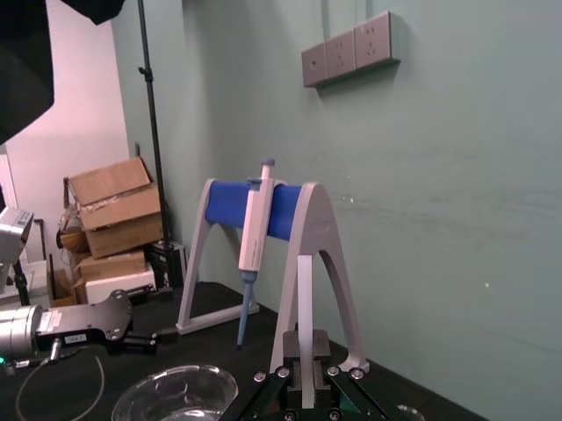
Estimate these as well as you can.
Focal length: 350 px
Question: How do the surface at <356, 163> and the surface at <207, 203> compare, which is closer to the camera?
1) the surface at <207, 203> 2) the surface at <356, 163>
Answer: 1)

